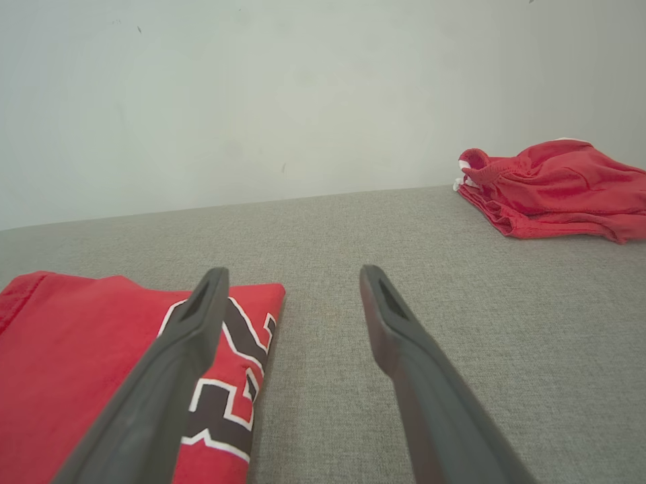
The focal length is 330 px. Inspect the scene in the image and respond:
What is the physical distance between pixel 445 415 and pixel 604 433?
16.5cm

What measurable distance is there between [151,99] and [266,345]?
546mm

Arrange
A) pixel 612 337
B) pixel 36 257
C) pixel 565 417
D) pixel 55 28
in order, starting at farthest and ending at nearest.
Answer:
pixel 55 28
pixel 36 257
pixel 612 337
pixel 565 417

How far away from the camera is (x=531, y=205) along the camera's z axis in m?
0.310

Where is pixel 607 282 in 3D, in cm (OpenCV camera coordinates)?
(21.2, 3.0, 25.0)

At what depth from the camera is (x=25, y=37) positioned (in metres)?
0.512

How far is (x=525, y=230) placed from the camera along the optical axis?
0.993 feet

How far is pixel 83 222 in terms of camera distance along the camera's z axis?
471mm

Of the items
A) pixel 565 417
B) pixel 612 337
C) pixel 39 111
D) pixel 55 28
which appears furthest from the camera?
pixel 39 111

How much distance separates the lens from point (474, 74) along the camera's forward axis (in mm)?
529

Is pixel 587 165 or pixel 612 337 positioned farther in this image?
pixel 587 165

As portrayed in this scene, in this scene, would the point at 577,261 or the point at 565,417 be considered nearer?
the point at 565,417

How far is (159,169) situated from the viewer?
0.623 meters

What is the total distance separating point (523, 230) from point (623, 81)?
444 mm

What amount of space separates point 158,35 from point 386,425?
2.041 ft

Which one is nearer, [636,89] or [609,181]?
[609,181]

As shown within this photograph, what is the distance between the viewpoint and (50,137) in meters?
0.598

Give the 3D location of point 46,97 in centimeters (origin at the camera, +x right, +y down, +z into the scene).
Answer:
(-50.4, -26.6, 56.1)

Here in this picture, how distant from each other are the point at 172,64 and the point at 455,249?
1.734 ft

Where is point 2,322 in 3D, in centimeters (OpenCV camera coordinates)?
(-22.7, 5.7, 21.6)

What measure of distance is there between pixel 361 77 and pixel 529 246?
379 millimetres

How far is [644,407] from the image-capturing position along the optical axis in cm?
17.2

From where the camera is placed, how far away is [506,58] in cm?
51.6
